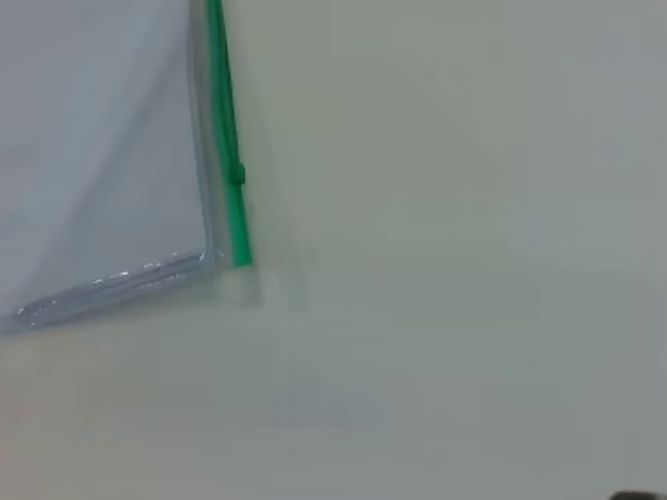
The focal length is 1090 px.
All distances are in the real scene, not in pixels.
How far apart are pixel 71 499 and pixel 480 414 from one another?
188 millimetres

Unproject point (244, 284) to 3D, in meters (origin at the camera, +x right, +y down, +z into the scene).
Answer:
(-0.044, 0.017, 0.547)

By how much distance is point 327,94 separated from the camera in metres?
0.609

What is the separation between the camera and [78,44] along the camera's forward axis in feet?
2.061

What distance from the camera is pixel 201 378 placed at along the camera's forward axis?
1.708ft

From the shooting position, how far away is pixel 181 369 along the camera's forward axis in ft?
1.716

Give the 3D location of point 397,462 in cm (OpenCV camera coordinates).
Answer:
(2.9, 9.7, 49.7)

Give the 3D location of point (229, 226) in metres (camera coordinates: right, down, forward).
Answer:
(-0.053, -0.012, 0.563)

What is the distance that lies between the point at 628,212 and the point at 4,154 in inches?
12.90

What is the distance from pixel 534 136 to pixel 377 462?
8.08 inches

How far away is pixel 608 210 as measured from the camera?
1.856 ft

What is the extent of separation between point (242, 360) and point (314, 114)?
0.497ft

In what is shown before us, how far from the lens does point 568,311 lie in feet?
1.753

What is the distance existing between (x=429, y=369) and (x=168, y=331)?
12.8cm

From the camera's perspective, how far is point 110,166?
0.582 metres

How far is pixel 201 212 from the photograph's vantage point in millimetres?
566

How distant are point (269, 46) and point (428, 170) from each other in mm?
123

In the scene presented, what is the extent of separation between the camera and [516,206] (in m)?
0.568
